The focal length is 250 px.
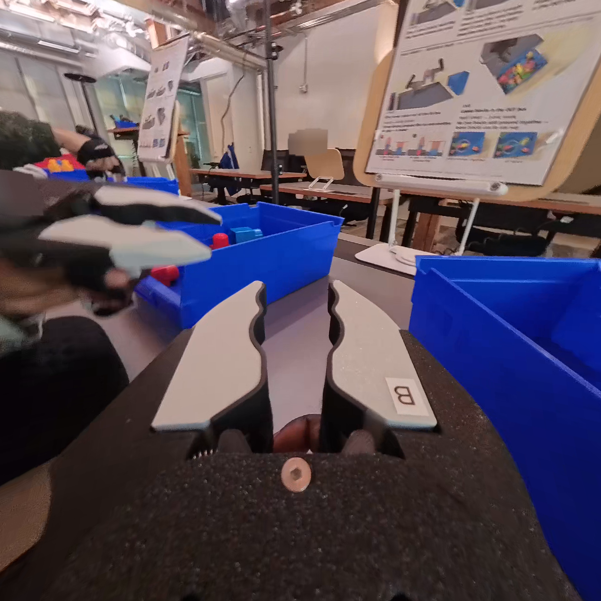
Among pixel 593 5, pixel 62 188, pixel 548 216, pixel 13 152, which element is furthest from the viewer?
pixel 548 216

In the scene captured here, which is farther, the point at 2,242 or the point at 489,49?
the point at 489,49

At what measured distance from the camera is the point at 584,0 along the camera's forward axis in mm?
319

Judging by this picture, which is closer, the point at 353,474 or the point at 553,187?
the point at 353,474

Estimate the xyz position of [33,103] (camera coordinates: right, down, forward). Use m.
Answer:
(-5.085, -3.744, 4.799)

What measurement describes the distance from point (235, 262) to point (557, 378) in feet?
0.873

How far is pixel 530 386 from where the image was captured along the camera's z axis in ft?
0.459

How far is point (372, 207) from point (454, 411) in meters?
1.717

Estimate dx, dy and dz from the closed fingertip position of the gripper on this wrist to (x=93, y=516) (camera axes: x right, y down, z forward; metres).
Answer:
(-0.037, 0.049, -0.097)

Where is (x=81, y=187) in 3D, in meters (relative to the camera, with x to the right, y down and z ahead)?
(-0.165, -0.085, 0.190)

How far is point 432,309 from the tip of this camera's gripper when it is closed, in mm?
160

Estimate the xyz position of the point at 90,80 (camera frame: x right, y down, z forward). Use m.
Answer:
(-3.217, -3.360, 3.859)

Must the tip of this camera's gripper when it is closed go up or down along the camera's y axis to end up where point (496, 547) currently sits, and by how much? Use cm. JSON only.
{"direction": "down", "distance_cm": 4.9}

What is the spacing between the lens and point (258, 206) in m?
0.530

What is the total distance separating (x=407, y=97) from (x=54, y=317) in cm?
65.2

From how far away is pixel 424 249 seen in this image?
2.633 meters

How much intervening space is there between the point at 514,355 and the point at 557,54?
0.464 metres

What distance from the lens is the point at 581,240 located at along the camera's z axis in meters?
3.495

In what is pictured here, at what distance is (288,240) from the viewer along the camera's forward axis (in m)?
0.333

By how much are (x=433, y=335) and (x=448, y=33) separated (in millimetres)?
505

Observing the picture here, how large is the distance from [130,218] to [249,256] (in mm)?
122

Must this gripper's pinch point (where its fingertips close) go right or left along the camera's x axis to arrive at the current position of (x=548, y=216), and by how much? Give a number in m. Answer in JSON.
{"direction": "right", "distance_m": 1.293}

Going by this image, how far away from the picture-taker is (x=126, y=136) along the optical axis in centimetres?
378.8

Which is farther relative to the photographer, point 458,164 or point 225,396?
point 458,164

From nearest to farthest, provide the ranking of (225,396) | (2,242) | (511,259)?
(225,396) < (2,242) < (511,259)

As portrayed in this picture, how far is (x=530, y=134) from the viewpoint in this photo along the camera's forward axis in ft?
1.197

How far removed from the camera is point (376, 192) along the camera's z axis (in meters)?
1.560
